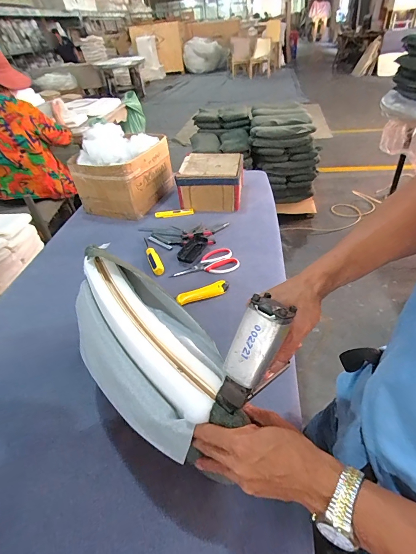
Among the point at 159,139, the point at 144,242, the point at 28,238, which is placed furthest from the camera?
the point at 28,238

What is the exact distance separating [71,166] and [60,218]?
1273 mm

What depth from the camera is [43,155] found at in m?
1.96

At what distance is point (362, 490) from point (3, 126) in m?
2.29

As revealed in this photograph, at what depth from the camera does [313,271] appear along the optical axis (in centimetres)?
37.3

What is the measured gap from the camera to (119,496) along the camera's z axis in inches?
17.75

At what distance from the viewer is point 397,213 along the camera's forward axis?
360mm

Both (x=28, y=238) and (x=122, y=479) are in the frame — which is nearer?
(x=122, y=479)

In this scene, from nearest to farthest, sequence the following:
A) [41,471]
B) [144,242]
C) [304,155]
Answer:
1. [41,471]
2. [144,242]
3. [304,155]

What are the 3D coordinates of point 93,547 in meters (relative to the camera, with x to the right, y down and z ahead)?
(-0.152, 0.362, 0.406)

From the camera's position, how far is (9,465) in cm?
50.0

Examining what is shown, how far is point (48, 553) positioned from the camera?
0.41m

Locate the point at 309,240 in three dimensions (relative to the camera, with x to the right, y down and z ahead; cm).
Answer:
(74.4, -26.8, 223.8)

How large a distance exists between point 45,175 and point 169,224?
141.6 centimetres

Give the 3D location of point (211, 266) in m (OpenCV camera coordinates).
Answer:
(0.009, -0.030, 0.838)

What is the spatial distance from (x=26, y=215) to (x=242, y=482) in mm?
1745

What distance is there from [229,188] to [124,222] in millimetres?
394

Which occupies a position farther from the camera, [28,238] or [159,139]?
[28,238]

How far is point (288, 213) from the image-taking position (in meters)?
2.42

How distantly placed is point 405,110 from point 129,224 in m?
1.81

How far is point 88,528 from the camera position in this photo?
426 mm

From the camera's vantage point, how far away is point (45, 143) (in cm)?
199.1

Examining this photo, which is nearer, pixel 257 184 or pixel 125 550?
pixel 125 550
